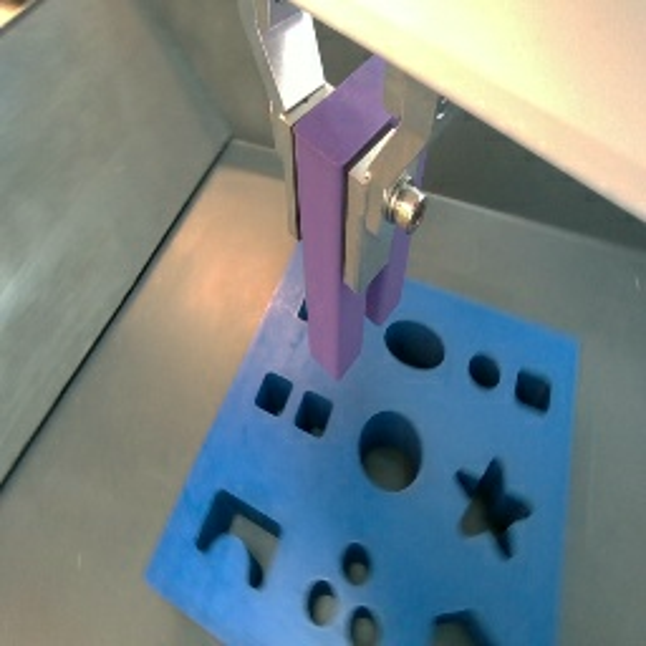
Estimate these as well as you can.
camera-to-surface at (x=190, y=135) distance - 474 mm
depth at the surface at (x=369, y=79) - 125 mm
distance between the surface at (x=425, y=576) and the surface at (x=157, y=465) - 218 mm
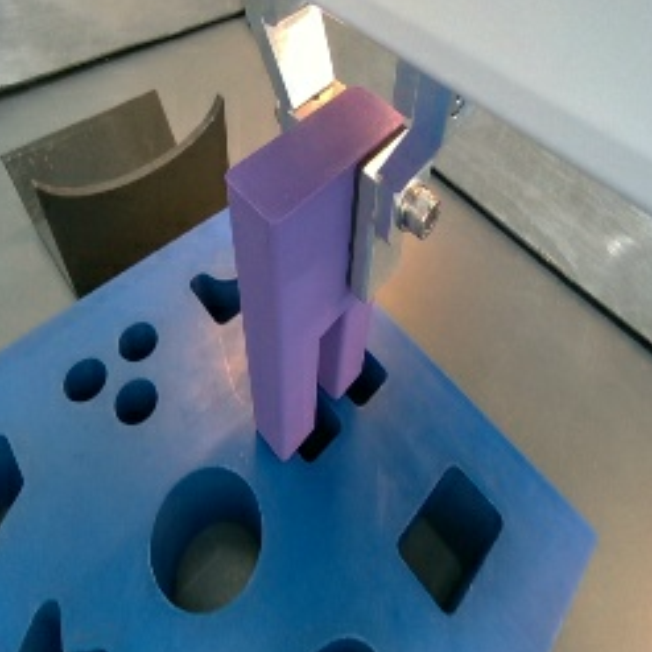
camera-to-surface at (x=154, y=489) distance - 165 mm
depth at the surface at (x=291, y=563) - 157 mm
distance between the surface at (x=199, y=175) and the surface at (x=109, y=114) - 100 mm
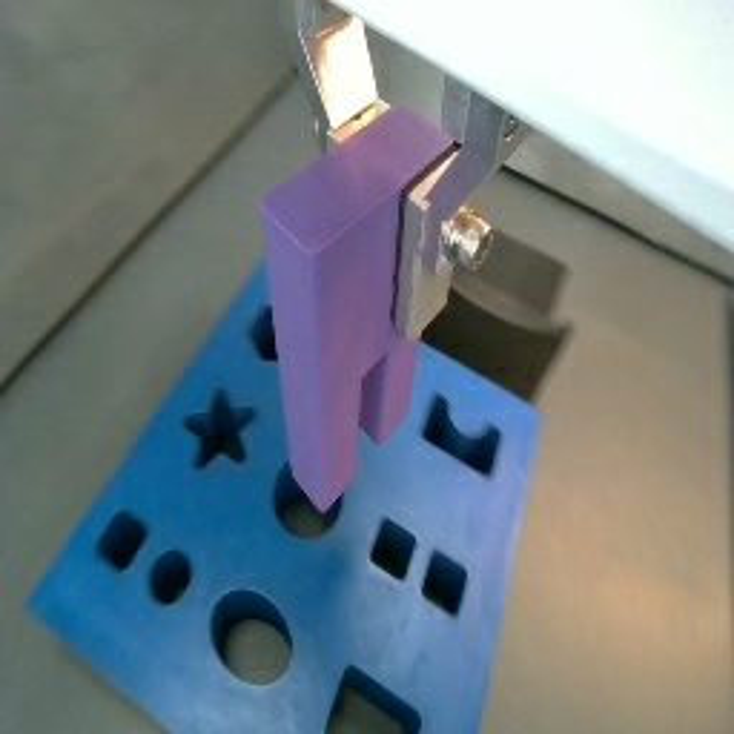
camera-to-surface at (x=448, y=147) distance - 129 mm
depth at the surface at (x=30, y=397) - 334 mm
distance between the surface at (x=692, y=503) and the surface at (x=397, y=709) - 270 mm
